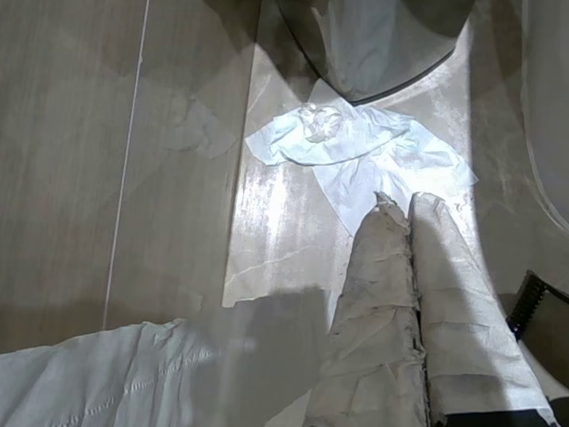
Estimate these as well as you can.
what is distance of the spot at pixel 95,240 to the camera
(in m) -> 0.35m
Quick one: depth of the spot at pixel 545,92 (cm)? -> 57cm
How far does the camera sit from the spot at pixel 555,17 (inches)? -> 21in
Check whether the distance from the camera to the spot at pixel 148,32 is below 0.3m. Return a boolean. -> false
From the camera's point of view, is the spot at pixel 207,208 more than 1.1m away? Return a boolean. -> false
